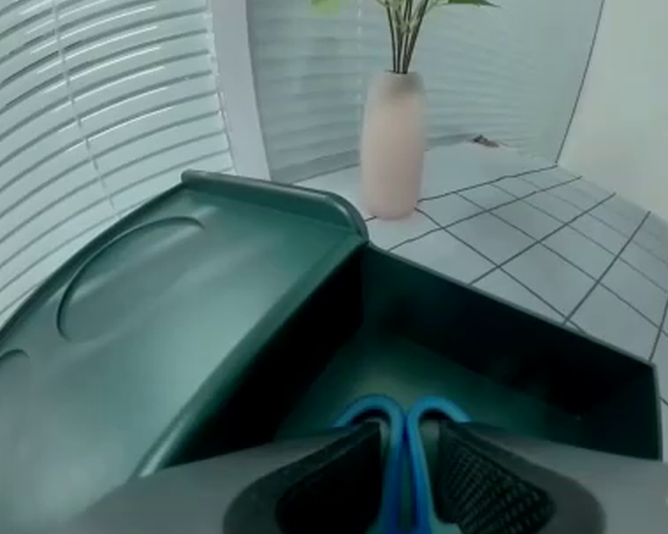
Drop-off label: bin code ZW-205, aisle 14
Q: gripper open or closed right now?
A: Looks closed, fingertips together.
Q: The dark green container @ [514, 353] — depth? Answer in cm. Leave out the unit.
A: 9.5
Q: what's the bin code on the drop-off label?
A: The bin code is ZW-205.
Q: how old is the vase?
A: Can't tell the vase's age from a photo.
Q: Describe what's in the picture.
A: A gripper with blue-edged fingers is over an open dark green bin, with a pale pink vase of stems on a white surface with a black grid and white blinds behind.
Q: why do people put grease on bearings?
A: Grease cuts friction and wear between the moving parts and helps keep out dirt and moisture.
